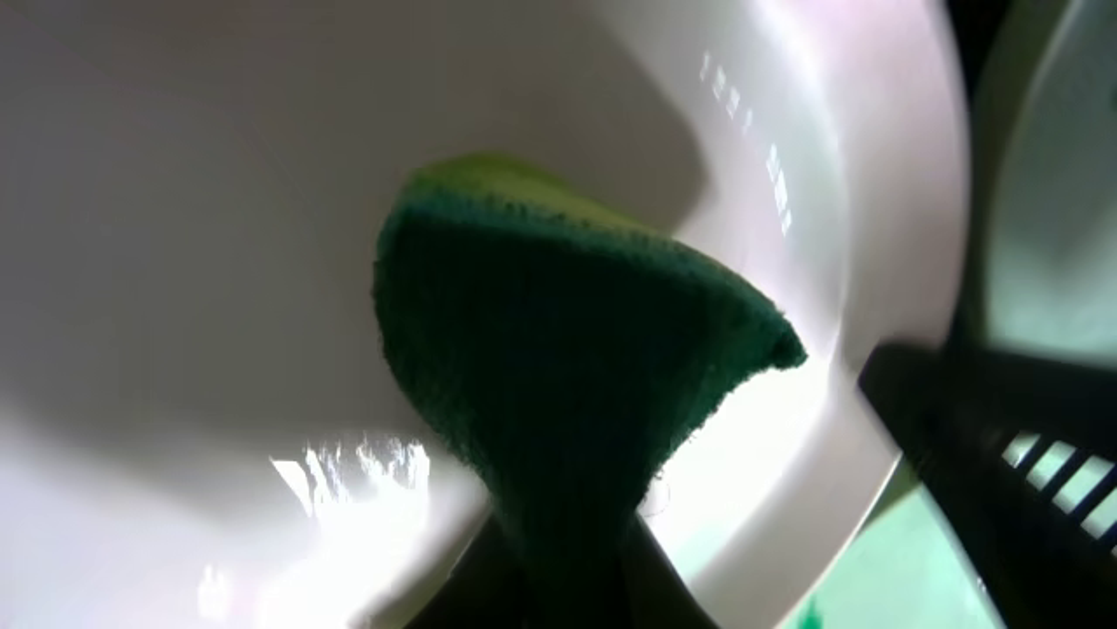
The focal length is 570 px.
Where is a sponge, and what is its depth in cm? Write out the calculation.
Pixel: (559, 385)
Endpoints: (376, 262), (666, 461)
Apparent size = √((666 − 376)² + (461 − 262)²) = 352 px
Actual size ≈ 4.4 cm
Depth = focal length × actual size ÷ apparent size = 570 × 4.4 ÷ 352 = 7.1 cm
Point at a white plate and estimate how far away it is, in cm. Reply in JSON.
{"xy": [212, 210], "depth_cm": 7.5}
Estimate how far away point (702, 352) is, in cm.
6.9
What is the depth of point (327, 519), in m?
0.10
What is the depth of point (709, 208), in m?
0.11
